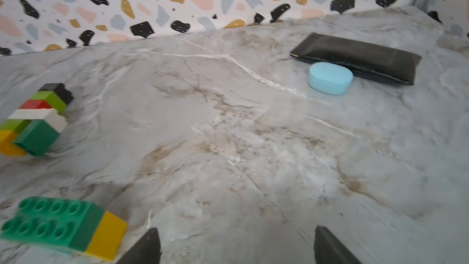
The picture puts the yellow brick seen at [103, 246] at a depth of 17.4cm.
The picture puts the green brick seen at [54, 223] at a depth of 15.5cm.
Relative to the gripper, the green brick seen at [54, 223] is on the left.
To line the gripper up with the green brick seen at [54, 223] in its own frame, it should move 14.6cm left and 4.6cm down.
